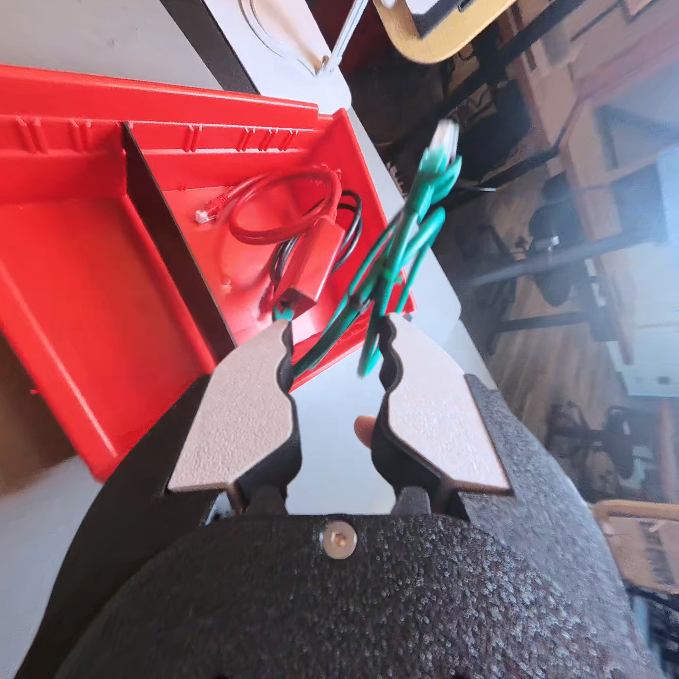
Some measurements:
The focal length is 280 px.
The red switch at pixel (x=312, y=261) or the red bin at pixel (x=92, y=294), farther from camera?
the red bin
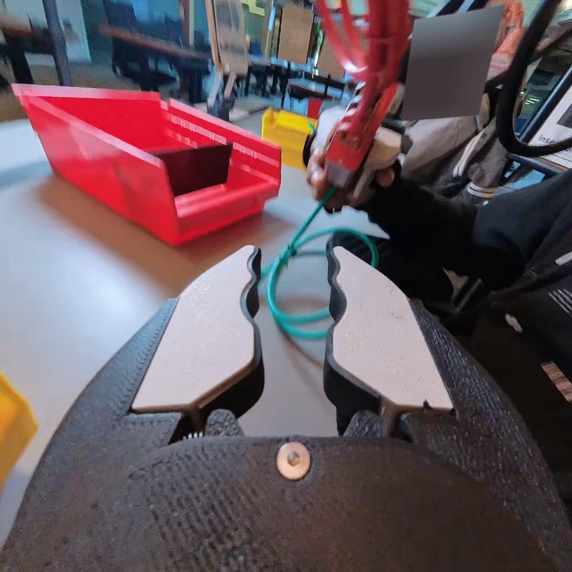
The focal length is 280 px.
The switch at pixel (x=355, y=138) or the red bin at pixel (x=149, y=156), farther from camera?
the red bin
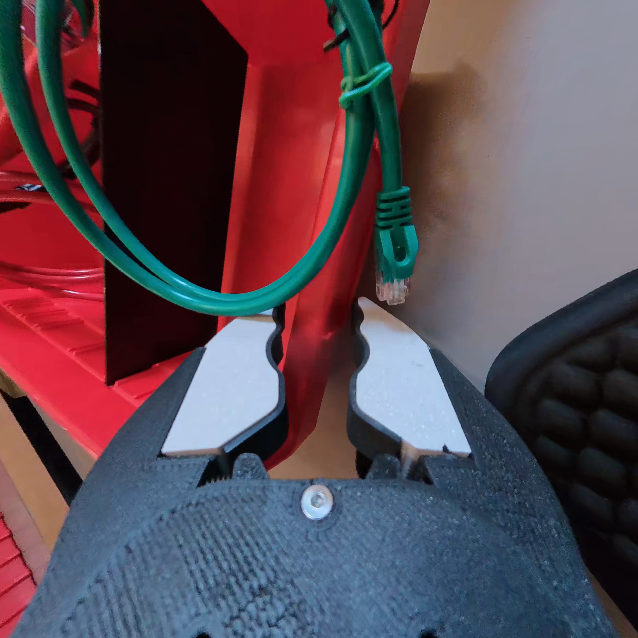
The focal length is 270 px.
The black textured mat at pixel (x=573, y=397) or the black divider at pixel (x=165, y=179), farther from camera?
the black divider
